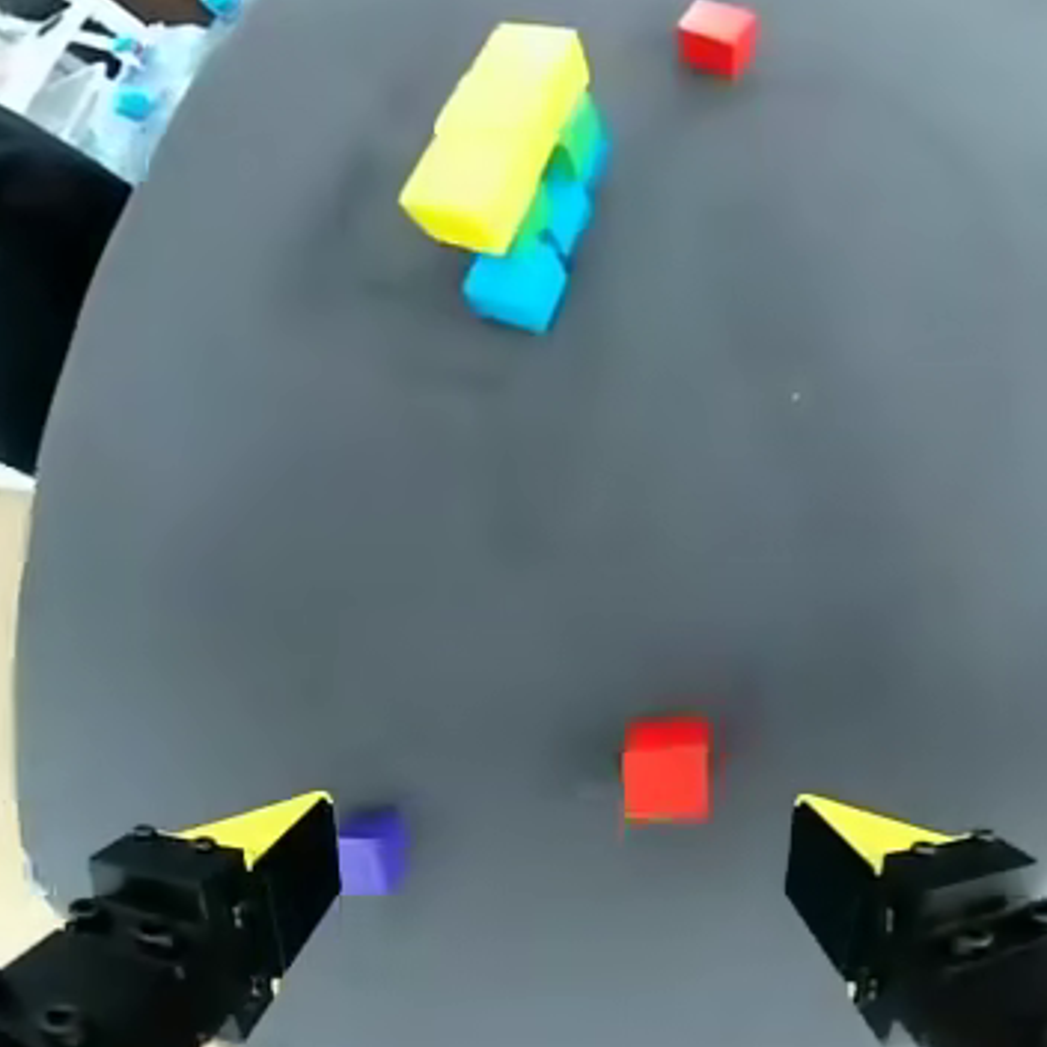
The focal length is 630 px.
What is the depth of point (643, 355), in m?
0.252
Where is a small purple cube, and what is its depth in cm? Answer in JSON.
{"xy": [373, 846], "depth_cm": 25.2}
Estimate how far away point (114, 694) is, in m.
0.320
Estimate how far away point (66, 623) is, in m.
0.329
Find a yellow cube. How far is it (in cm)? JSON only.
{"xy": [474, 182], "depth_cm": 17.3}
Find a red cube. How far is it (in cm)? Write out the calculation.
Position in the image: (664, 754)
Endpoints: (623, 770), (709, 770)
Size in pixels = 709 - 623 = 86 px
Actual size ≈ 3.3 cm
Depth = focal length × actual size / size in pixels = 630 × 3.3 / 86 = 24.2 cm
